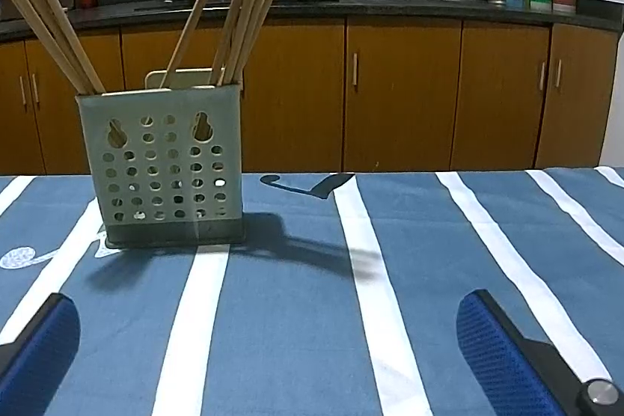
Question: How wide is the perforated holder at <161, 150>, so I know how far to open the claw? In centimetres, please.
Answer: 12.9cm

